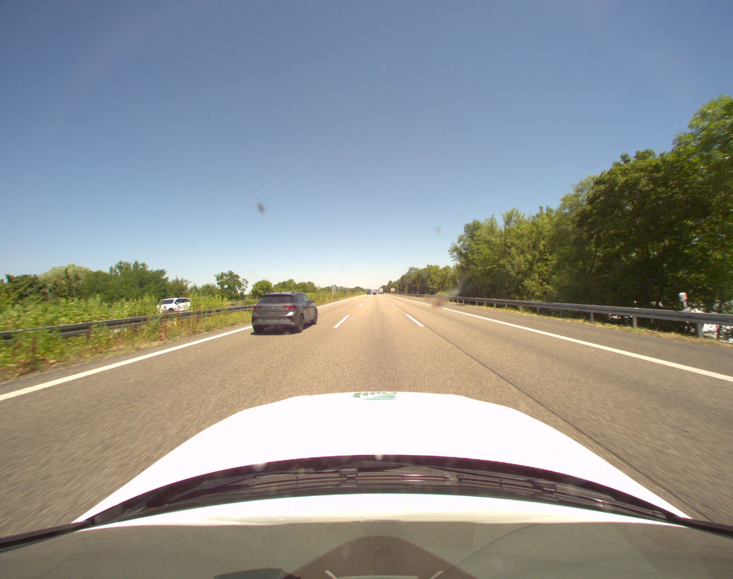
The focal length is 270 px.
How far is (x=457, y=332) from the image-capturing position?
9.87 m

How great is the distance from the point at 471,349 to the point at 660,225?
10.9 m

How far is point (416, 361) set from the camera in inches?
237

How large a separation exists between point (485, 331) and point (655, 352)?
4.41 metres

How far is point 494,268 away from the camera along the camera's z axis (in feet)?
102

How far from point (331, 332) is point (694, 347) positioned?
10.3m

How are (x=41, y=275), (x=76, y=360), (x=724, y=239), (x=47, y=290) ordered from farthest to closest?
1. (x=41, y=275)
2. (x=47, y=290)
3. (x=724, y=239)
4. (x=76, y=360)

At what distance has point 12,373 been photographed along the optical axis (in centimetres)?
548

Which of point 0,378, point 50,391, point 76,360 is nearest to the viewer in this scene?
point 50,391

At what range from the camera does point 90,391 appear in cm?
443

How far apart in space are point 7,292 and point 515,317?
4078cm

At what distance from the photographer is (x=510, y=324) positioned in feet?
39.7

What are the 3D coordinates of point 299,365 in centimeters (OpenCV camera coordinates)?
(-151, 161, 574)

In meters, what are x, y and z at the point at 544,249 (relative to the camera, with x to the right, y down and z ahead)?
(14.48, -3.17, 22.99)

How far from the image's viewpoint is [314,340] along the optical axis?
8659mm

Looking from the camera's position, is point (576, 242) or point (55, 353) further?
point (576, 242)

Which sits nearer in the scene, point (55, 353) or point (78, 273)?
point (55, 353)

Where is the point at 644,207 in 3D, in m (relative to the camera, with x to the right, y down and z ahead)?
(12.30, -3.58, 12.35)

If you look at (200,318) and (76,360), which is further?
(200,318)

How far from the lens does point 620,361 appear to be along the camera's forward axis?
5.72 m

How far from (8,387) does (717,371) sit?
12.4m

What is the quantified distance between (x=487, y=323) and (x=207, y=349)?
10903mm

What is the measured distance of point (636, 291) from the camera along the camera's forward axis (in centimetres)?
1329
